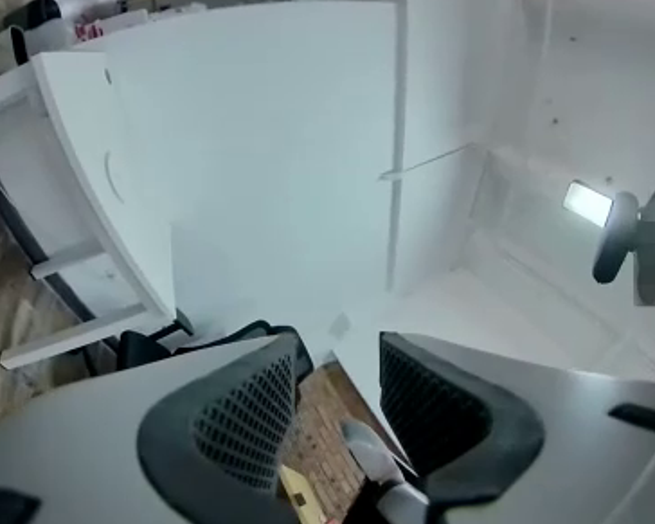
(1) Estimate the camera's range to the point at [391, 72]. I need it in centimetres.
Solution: 126.9 centimetres
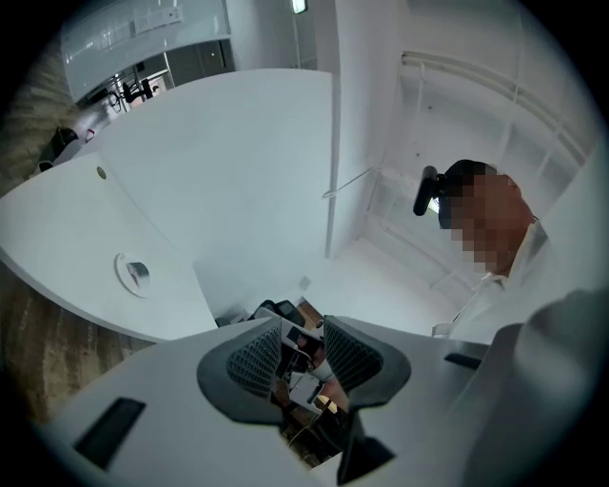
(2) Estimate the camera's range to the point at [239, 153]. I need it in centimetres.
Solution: 67.8 centimetres
